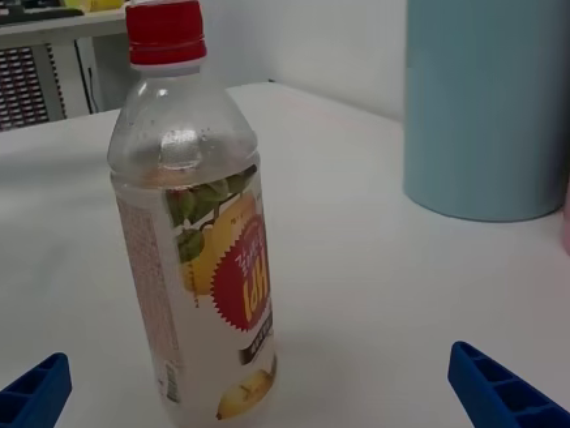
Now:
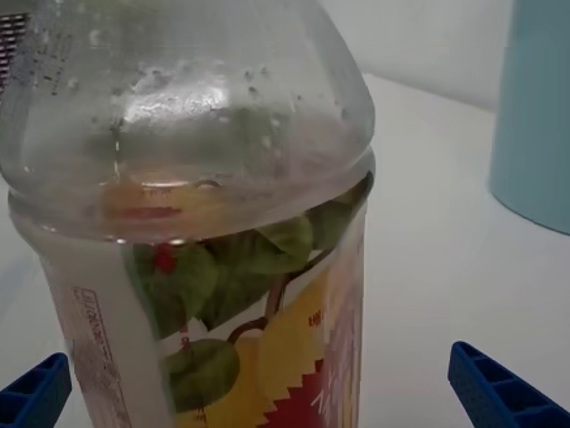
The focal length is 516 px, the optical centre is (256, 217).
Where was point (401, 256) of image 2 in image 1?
[330, 233]
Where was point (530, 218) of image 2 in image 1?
[425, 206]
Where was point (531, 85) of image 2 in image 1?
[417, 112]
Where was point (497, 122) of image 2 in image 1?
[403, 138]
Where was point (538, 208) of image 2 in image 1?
[429, 198]
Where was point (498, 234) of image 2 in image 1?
[401, 217]
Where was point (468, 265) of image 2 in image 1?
[375, 237]
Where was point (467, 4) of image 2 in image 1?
[397, 46]
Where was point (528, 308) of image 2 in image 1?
[409, 261]
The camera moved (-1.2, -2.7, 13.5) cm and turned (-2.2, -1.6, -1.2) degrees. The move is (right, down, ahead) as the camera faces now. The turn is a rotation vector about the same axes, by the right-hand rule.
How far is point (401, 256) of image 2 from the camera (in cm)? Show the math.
In image 1: (330, 233)
Lens distortion: small
Corrected for the turn = (330, 233) rotated by (2.2, 1.6, 1.2) degrees = (345, 215)
Shift in x = 345 − 401 = -56 px
Pixels from centre = 345 − 256 = 89 px
Depth = (focal length × move right − pixels from centre × move ahead) / shift = (516 × (-1.2) − 89 × 13.5) / (-56) = (-619.2 − 1201.5) / (-56) = -1820.7 / (-56) = 32.5 cm
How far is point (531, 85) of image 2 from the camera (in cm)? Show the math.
In image 1: (417, 112)
Lens distortion: small
Corrected for the turn = (417, 112) rotated by (2.2, 1.6, 1.2) degrees = (437, 94)
Shift in x = 437 − 531 = -94 px
Pixels from centre = 437 − 256 = 181 px
Depth = (focal length × move right − pixels from centre × move ahead) / shift = (516 × (-1.2) − 181 × 13.5) / (-94) = (-619.2 − 2443.5) / (-94) = -3062.7 / (-94) = 32.6 cm
